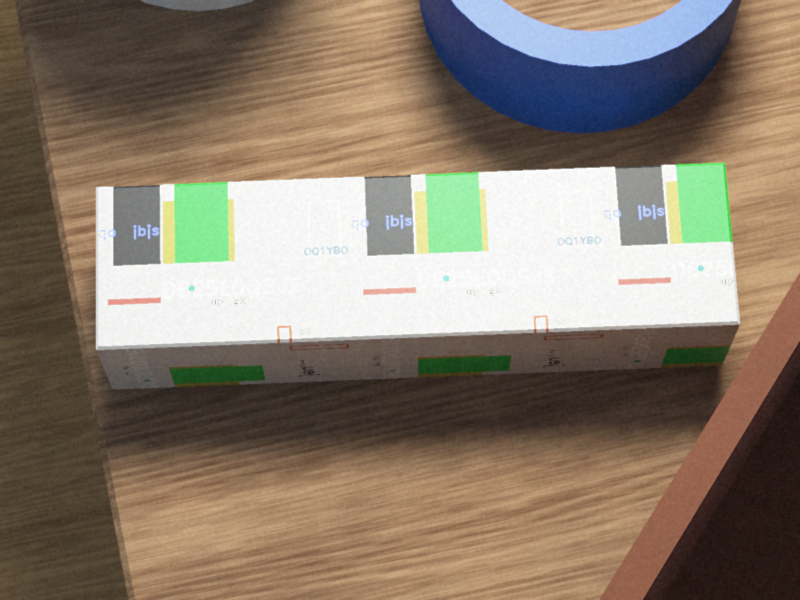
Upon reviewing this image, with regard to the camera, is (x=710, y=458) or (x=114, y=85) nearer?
(x=710, y=458)

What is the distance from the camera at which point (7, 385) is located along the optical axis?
1.455 m

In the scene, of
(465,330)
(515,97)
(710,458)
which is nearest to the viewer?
(710,458)

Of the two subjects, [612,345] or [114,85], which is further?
[114,85]

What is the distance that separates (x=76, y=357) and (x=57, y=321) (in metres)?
0.027

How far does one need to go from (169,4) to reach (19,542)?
2.560ft

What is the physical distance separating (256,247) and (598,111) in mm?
112

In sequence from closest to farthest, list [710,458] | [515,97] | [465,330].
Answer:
[710,458] < [465,330] < [515,97]

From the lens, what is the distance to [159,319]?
0.628 metres

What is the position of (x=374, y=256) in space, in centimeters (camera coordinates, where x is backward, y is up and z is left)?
(-63.4, 1.2, 0.7)

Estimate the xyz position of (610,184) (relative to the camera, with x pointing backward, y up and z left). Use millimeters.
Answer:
(-640, 32, -58)

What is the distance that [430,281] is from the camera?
24.87 inches

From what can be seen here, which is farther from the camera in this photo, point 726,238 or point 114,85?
point 114,85

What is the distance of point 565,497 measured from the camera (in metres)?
0.653

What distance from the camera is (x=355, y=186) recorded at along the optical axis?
64.1 centimetres

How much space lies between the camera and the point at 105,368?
0.643 meters

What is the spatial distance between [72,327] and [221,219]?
2.775ft

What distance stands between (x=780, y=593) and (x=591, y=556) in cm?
5.3

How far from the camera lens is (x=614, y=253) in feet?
2.080

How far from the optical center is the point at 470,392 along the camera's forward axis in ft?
2.174

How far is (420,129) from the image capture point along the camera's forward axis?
2.259ft

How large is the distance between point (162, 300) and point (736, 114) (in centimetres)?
18.4

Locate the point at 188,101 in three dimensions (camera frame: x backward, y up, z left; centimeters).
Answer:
(-69.2, 5.9, 6.3)
